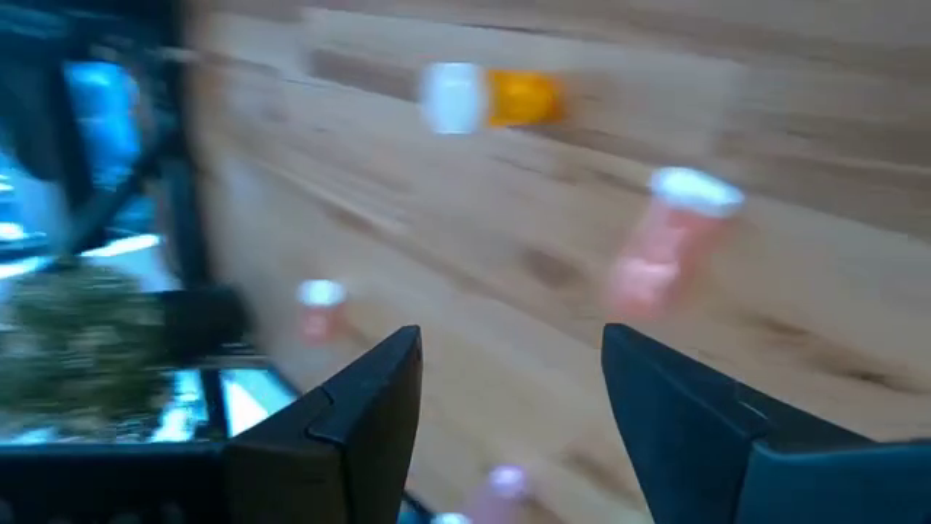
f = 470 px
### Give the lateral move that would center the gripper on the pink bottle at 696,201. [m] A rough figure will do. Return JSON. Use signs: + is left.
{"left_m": -0.08}

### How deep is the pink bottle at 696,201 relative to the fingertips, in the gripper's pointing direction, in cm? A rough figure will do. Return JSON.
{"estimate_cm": 9}

